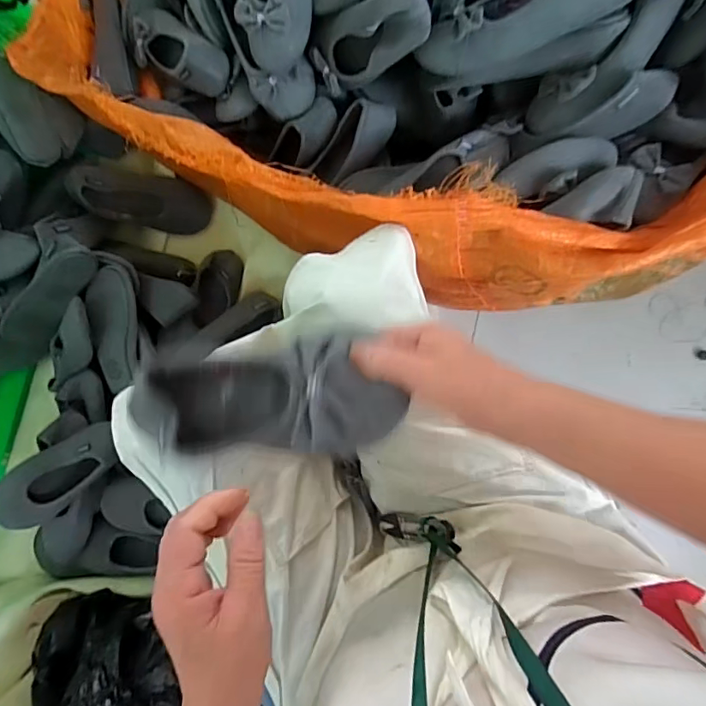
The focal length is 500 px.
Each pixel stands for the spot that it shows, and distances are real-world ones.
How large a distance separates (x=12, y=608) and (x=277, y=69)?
1.025 m

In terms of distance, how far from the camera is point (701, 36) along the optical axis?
1.932ft

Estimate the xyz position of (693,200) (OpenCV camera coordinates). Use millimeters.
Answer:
(410, -188, 627)

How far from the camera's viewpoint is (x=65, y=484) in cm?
77.1

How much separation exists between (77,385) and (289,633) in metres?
0.549

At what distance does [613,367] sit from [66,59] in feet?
3.569

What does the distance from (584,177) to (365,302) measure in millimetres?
359

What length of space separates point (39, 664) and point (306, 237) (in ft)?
2.468

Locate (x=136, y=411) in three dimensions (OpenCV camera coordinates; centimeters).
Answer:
(-18.4, 4.8, 40.8)

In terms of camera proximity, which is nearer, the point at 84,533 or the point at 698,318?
the point at 84,533

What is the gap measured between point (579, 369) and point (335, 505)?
619 millimetres

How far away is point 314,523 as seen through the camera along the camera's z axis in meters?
0.489

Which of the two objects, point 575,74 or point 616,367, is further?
point 616,367

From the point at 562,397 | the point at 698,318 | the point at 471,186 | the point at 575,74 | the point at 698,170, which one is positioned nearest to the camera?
the point at 562,397

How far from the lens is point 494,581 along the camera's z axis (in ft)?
1.106

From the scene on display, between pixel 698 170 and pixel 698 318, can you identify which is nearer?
pixel 698 170

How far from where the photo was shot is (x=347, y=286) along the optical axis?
0.465m

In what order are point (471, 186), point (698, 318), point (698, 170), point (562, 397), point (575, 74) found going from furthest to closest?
point (698, 318)
point (698, 170)
point (575, 74)
point (471, 186)
point (562, 397)

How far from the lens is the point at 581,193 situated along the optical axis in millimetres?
611

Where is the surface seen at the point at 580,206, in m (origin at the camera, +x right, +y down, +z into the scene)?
(0.268, -0.177, 0.606)

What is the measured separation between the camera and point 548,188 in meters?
0.622

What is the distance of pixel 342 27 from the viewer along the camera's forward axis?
634 mm

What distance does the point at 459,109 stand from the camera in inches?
27.39
